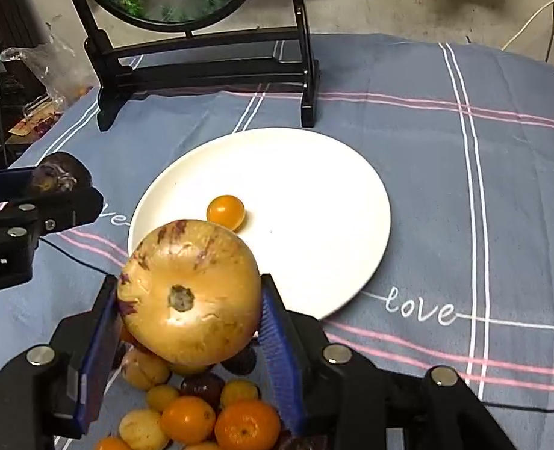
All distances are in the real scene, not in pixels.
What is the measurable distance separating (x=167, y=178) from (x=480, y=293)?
0.348 metres

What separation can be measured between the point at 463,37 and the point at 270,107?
0.821m

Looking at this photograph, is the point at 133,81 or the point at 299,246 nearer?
the point at 299,246

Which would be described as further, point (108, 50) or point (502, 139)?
point (108, 50)

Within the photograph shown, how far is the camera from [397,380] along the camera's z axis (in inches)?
3.18

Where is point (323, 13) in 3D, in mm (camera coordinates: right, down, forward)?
(176, -643, 1013)

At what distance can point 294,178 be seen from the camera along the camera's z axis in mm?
406

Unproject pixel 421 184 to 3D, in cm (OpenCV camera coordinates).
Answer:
(15.8, -3.9, 38.0)

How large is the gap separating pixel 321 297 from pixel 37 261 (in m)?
0.328

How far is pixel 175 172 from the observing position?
411 millimetres

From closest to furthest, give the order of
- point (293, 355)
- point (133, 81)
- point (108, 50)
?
point (293, 355) → point (108, 50) → point (133, 81)

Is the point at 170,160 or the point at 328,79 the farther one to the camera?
the point at 328,79

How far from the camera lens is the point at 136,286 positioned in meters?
0.101

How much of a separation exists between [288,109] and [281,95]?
1.66 inches

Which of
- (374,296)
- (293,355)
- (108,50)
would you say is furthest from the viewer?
(108,50)

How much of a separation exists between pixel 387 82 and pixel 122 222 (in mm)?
413

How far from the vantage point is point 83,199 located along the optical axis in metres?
0.159

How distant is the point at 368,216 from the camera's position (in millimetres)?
346

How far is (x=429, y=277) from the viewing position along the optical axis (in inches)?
12.40

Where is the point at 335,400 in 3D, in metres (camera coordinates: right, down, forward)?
(0.014, 0.038, 0.074)

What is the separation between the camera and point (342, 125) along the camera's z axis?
46.4 cm

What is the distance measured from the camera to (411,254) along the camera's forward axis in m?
0.334

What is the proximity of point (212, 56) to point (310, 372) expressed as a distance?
67.6 cm
